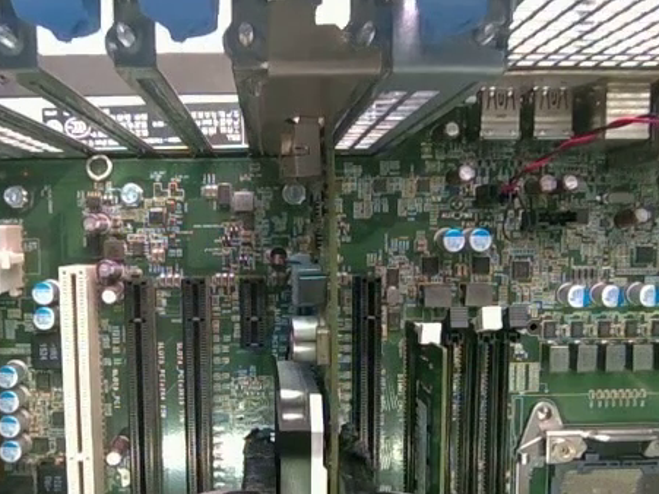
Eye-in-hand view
Q: Not the pixel distance, the real one: how far is point x=19, y=335 from point x=431, y=333? Use centimetres. Just the number.
A: 14.6
Q: Depth estimate for point x=474, y=472, please. Use centimetres. Just the number.
A: 21.6
Q: Are the camera and point x=427, y=193 separated by more than 10 centimeters? (yes/no)
A: Yes
Q: Between point x=474, y=472 and point x=427, y=193, how far is it? Use centimetres. Just the number.
A: 10.5
Q: Say which is more distant from the camera: point x=586, y=307 or point x=319, y=298.
A: point x=586, y=307
Q: How far do you reckon point x=319, y=298 is from point x=586, y=307? Use centimetres. Just the number.
A: 11.6
Q: What's the z-distance of point x=19, y=335 from the camera? Use centimetres. Just the number.
A: 19.7
Q: Depth to point x=195, y=442, please. Use centimetres. Just the number.
A: 20.5
